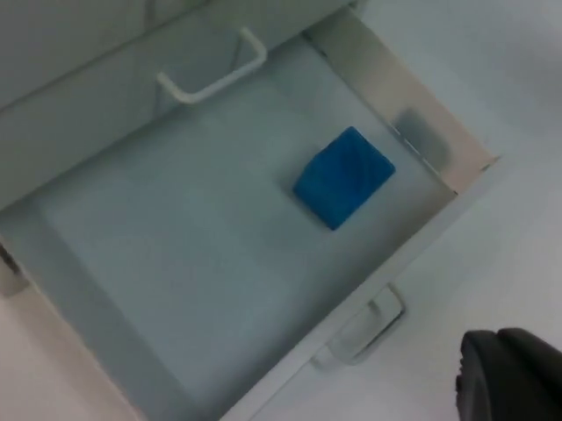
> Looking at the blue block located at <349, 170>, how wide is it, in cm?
7.0 centimeters
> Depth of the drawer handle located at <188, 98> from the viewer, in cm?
32.4 centimeters
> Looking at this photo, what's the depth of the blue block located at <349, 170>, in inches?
16.2 inches
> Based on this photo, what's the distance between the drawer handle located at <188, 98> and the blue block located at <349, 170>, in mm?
143 millimeters
